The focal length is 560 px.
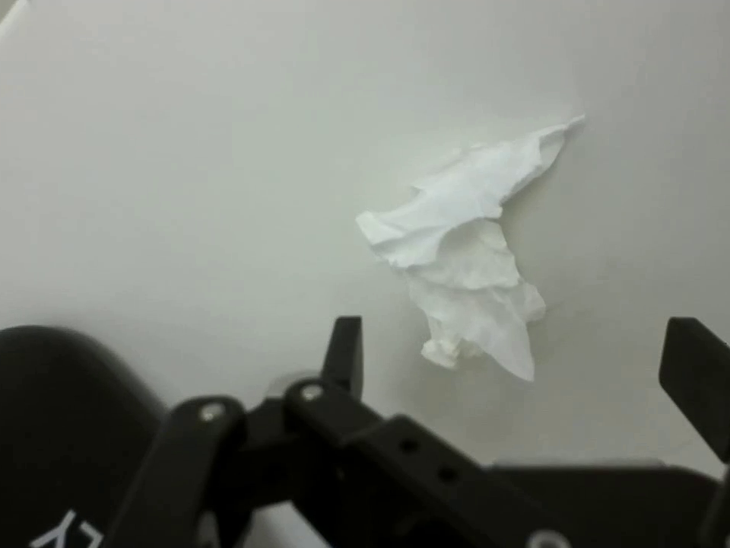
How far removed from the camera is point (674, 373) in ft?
0.487

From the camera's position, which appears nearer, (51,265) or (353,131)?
(353,131)

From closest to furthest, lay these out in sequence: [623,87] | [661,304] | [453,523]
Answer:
1. [453,523]
2. [623,87]
3. [661,304]

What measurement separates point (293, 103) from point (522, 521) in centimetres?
16.6

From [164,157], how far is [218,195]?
0.024 metres

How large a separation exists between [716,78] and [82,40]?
0.706 feet

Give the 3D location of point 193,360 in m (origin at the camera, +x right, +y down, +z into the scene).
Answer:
(-0.081, 0.041, 0.274)

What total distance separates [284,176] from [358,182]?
0.093 feet

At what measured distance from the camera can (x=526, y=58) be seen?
0.184 m

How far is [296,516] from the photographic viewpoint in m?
0.331

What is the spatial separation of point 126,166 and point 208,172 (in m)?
0.032

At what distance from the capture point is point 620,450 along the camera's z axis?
0.901 feet

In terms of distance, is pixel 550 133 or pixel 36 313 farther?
pixel 36 313

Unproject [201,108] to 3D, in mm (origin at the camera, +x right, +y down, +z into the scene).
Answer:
(-59, -60, 207)

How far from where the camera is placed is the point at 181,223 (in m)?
0.233

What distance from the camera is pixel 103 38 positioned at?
0.198 metres

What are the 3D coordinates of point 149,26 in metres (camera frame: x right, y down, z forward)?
(-0.072, -0.083, 0.194)

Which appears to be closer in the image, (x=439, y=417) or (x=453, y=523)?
(x=453, y=523)

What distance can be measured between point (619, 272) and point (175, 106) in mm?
183

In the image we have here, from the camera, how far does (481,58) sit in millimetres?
185

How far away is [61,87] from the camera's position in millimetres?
209

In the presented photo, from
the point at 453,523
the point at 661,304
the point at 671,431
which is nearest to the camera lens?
the point at 453,523

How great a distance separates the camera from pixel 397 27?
0.184 metres
